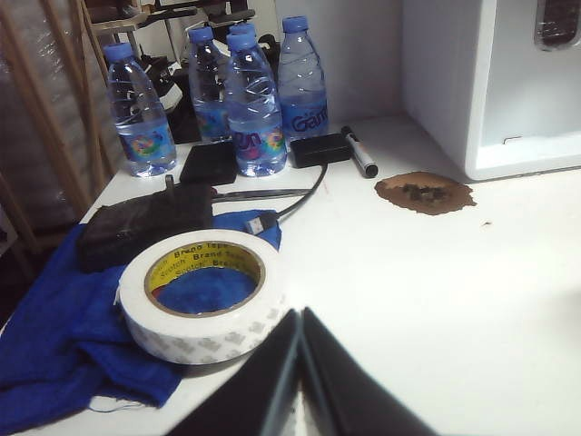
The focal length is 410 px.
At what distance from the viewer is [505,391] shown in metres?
0.250

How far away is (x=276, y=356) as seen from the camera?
74mm

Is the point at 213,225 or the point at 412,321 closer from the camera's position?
the point at 412,321

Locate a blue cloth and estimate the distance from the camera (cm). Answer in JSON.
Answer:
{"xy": [54, 336], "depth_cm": 30.4}

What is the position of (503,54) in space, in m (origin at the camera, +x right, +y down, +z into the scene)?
(0.193, -0.155, 0.390)

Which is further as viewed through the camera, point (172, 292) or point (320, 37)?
point (320, 37)

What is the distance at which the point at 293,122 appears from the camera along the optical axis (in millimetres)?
564

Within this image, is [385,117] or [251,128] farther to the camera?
[385,117]

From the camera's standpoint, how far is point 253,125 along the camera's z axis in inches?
19.05

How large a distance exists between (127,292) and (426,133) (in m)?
0.432

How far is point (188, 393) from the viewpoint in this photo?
27.7 centimetres

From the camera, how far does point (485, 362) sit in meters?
0.267

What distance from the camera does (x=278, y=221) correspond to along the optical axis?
17.00 inches

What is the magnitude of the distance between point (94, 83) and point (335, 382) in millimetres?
1934

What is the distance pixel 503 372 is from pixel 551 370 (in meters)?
0.029

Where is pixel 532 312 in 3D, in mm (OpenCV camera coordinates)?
(167, 66, 295)

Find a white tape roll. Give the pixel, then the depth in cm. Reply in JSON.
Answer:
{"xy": [201, 294], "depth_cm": 30.9}

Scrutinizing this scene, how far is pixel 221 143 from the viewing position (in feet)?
1.908

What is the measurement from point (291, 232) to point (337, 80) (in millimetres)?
322
